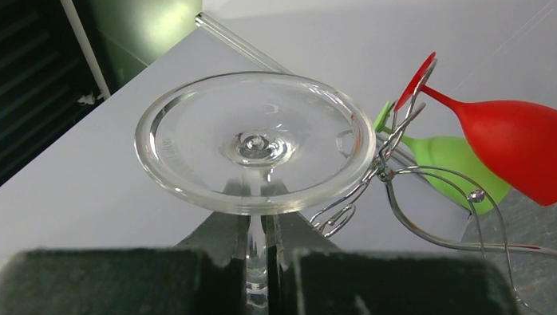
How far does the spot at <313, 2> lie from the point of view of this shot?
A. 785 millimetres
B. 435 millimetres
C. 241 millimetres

A

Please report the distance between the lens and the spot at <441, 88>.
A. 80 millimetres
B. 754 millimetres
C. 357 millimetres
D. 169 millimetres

B

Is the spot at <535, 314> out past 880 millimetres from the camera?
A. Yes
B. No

B

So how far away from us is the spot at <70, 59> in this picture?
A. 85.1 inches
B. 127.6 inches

A

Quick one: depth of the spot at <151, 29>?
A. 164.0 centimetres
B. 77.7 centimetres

A

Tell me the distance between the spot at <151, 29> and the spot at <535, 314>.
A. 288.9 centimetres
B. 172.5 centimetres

B

